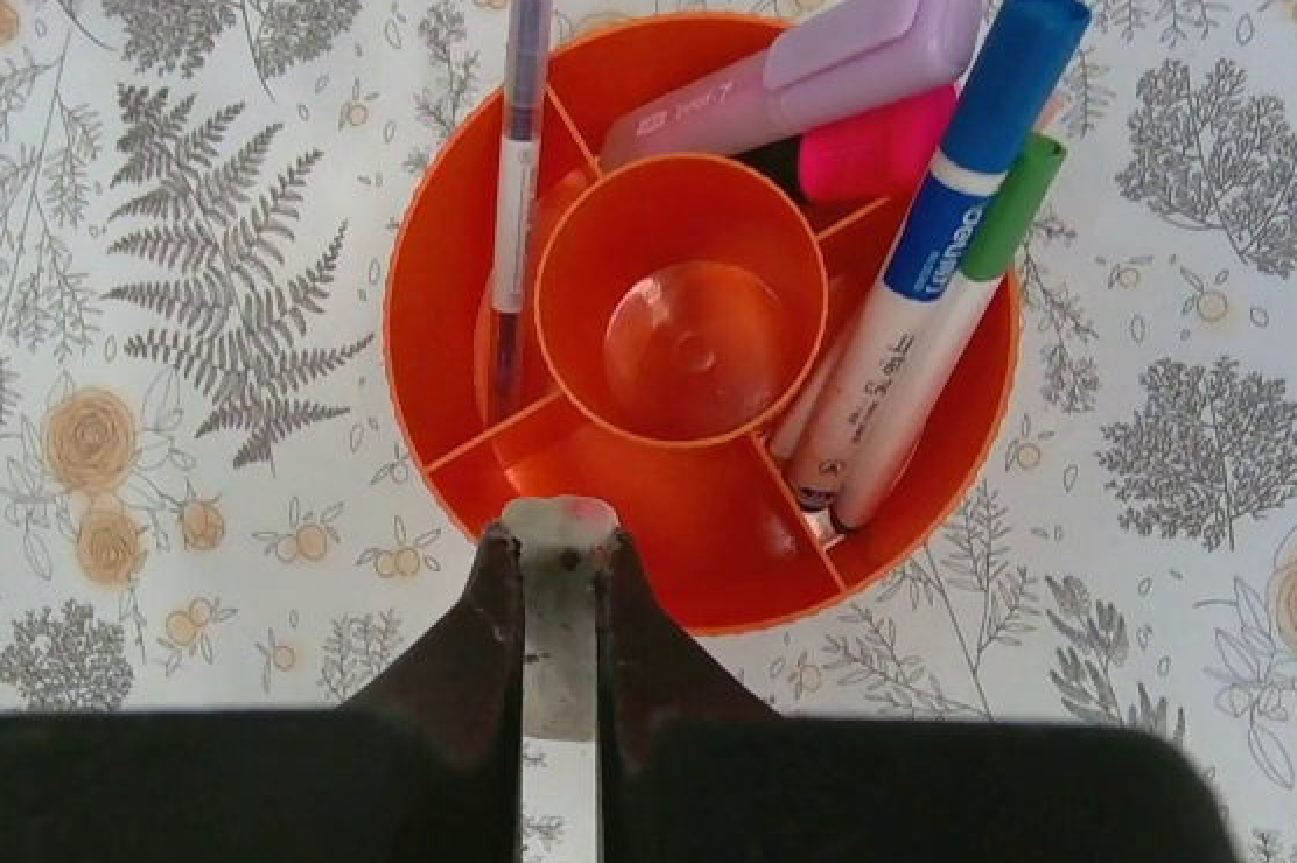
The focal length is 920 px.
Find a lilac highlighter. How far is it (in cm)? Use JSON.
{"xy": [899, 38], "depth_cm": 17.4}
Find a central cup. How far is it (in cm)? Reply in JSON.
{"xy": [682, 271], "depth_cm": 23.4}
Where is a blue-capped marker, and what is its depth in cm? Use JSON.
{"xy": [1039, 24], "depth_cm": 15.8}
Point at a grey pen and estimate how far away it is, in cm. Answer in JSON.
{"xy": [533, 8], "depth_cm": 20.8}
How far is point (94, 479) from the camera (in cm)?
34.6
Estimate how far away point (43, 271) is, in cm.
35.3
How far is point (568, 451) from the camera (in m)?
0.252
